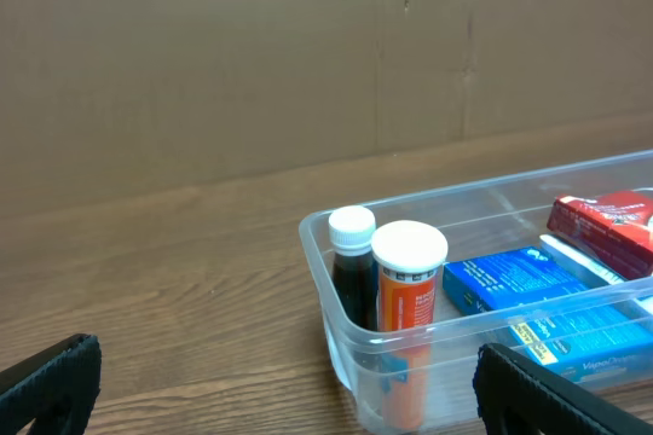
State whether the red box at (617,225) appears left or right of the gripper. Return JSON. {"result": "right"}
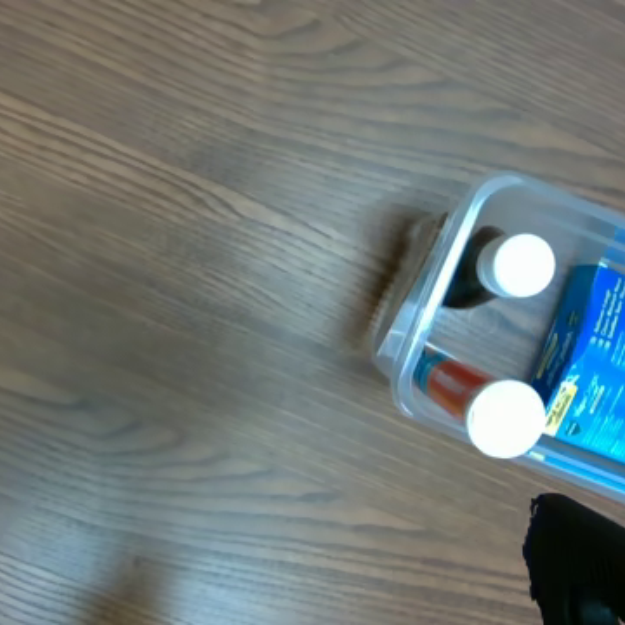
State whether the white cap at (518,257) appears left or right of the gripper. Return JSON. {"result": "right"}
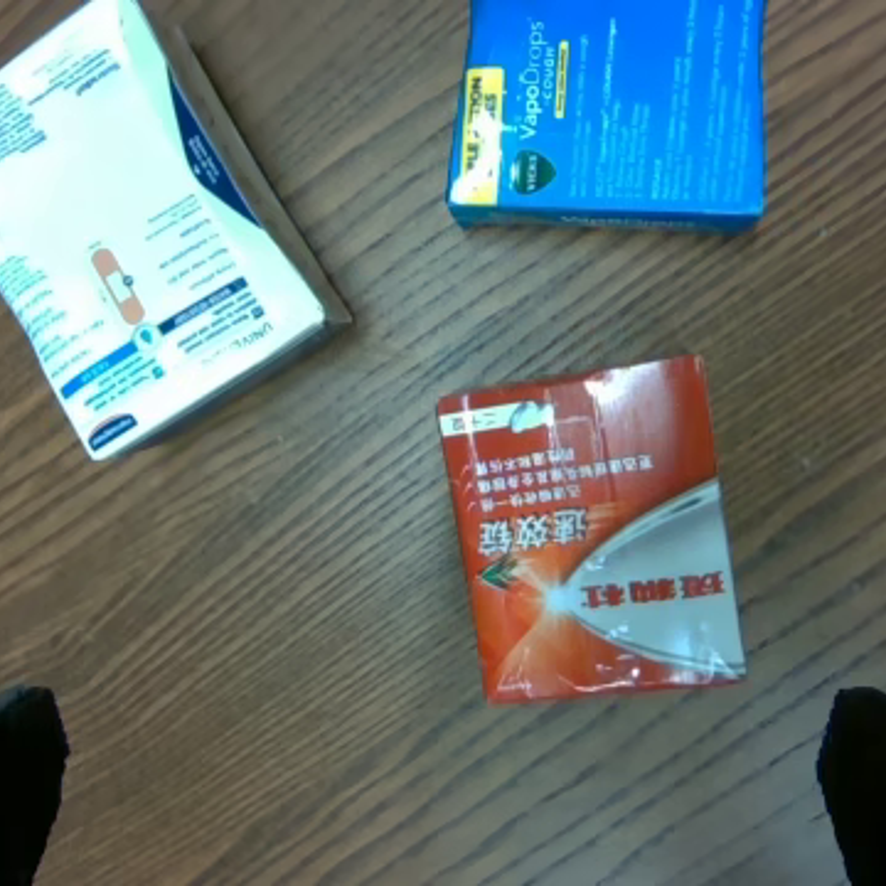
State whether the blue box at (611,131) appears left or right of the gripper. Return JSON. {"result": "right"}
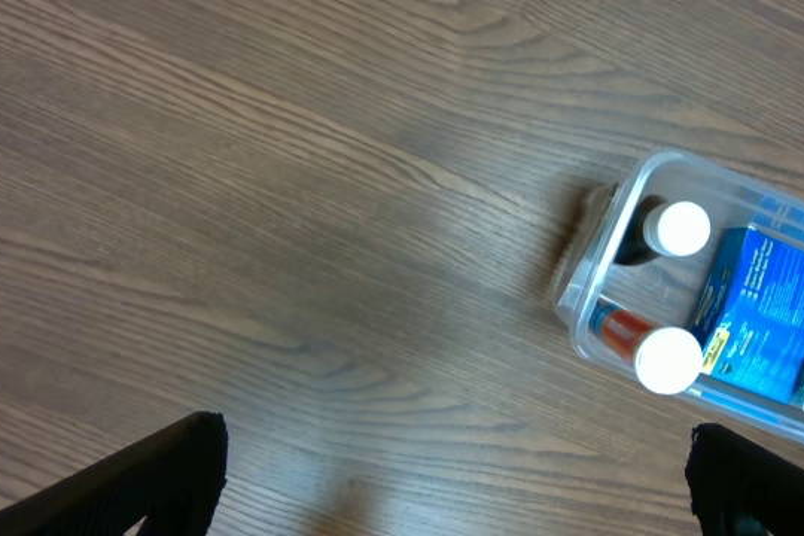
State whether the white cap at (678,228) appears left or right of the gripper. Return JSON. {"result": "right"}
